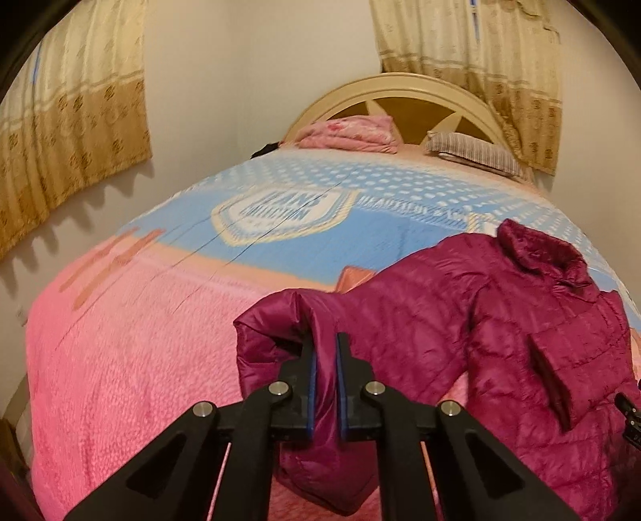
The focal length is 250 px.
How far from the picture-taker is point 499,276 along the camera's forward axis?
290mm

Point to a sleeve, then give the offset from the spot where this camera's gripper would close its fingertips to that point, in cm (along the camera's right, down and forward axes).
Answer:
(289, 320), offset (-1.7, -1.1, -0.5)

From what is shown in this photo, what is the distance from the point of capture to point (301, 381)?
7.9 centimetres

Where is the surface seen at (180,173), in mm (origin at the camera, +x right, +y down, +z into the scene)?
(-1000, -706, 1413)

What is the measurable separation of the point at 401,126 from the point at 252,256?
1558 millimetres

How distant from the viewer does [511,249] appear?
1.109 ft

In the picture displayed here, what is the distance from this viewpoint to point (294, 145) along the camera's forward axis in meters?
1.342

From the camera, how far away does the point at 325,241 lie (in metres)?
0.410

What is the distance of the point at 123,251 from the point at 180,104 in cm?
145.9

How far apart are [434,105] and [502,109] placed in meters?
0.528

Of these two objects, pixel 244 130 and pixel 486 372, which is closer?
pixel 486 372

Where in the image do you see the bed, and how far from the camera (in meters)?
(119, 360), 0.202 meters

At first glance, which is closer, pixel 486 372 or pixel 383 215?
pixel 486 372

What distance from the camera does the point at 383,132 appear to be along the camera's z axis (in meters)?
1.172

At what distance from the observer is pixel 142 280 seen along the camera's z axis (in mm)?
319

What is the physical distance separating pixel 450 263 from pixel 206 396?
34.1cm

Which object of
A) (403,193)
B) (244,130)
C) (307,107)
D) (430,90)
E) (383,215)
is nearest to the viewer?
(383,215)

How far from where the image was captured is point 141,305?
0.907 ft

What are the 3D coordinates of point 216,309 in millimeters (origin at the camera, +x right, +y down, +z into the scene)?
(-130, 43, 281)
